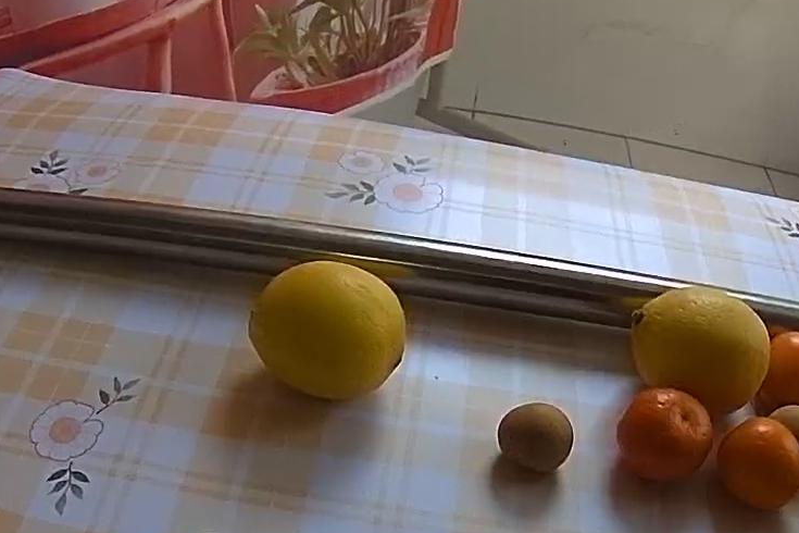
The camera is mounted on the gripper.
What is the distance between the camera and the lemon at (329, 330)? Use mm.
301 millimetres
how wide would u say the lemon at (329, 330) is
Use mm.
60 millimetres
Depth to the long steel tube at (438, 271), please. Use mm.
369 millimetres
